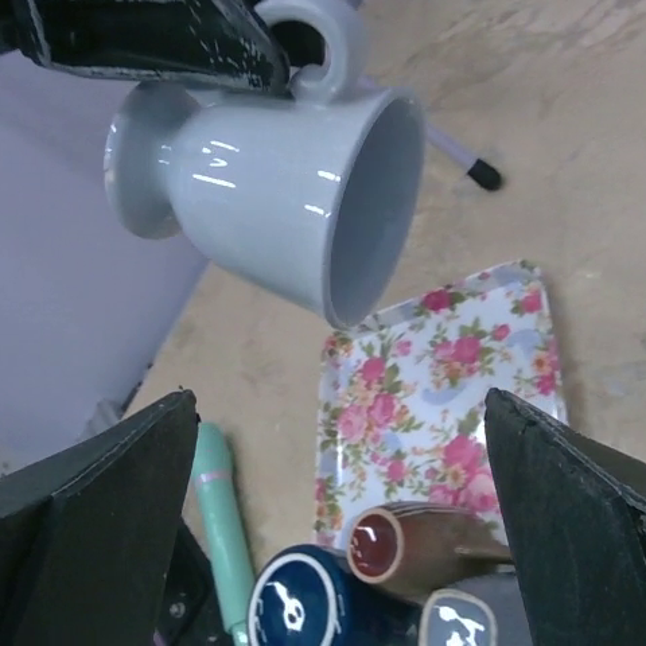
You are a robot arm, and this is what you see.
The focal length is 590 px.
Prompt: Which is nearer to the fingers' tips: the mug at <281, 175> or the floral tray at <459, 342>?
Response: The mug

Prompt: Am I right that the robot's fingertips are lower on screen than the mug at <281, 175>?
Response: Yes

